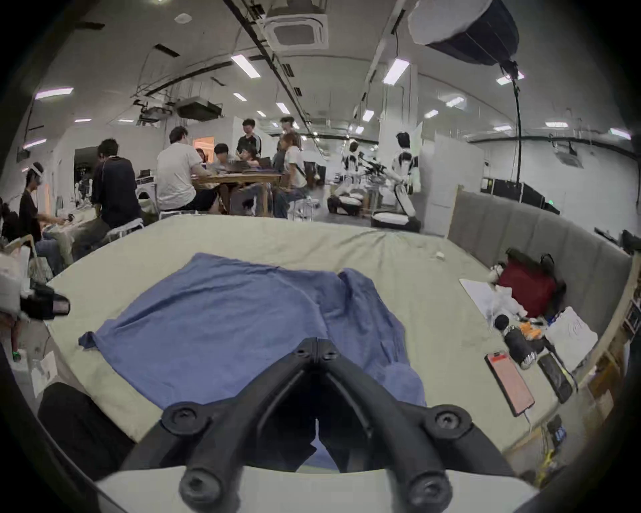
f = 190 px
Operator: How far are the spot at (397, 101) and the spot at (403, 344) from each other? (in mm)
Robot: 6694
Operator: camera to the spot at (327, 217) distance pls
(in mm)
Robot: 3549
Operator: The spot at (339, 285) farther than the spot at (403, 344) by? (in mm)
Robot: 117
